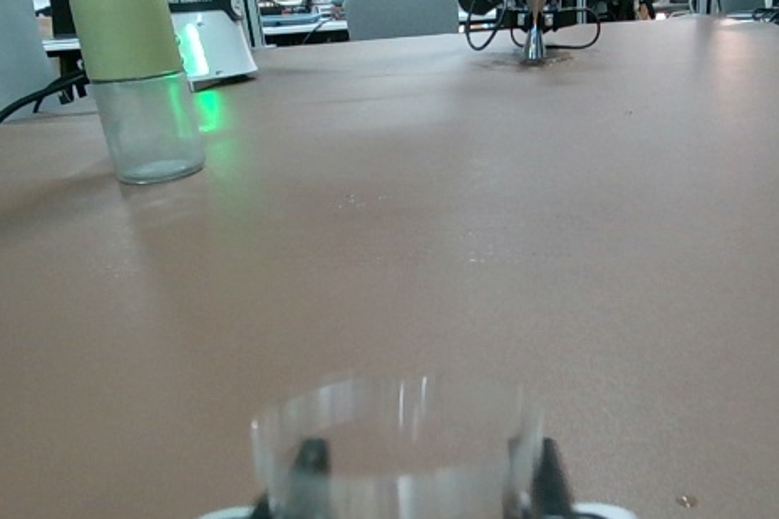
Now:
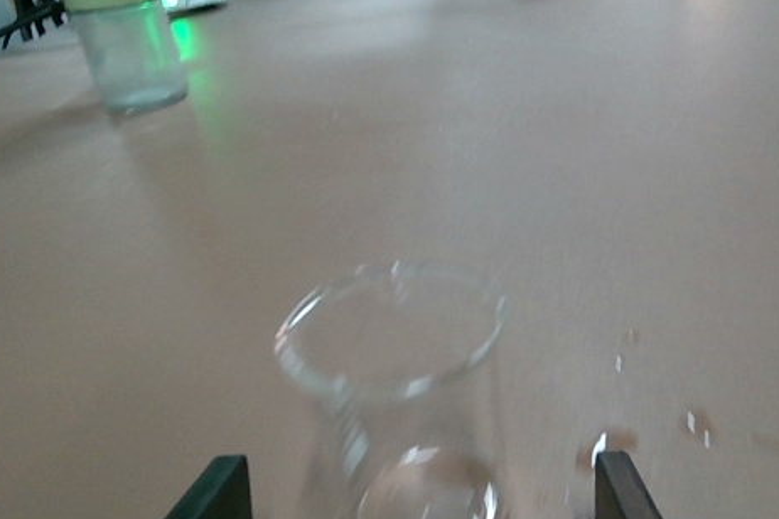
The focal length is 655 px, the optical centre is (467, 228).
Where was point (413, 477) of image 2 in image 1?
out of view
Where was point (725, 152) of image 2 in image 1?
[776, 258]
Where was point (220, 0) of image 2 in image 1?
[250, 72]
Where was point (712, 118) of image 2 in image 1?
[757, 218]
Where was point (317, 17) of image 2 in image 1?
[344, 93]
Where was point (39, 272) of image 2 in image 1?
[11, 363]
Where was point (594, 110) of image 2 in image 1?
[628, 203]
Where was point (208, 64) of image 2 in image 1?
[230, 136]
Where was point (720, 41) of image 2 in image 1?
[759, 133]
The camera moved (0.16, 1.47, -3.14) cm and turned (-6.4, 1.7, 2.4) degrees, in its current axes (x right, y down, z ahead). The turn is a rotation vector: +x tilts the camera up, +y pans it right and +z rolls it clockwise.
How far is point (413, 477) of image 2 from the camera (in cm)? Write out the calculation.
Match in image 1: out of view, so can't triangulate
Estimated depth ~ 18.2 cm
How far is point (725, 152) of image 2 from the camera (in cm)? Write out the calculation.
Match in image 1: (776, 258)
Lens distortion: small
With the camera's turn undone = (776, 258) rotated by (6.4, -1.7, -2.4) degrees = (753, 172)
Disparity in x = 753 - 725 = 28 px
Pixels from centre = 753 - 467 = 286 px
Depth = (focal length * move right - pixels from centre * move ahead) / disparity = (655 * 0.16 - 286 * (-3.14)) / 28 = (104.8 - (-898.04)) / 28 = 1002.84 / 28 = 35.8 cm
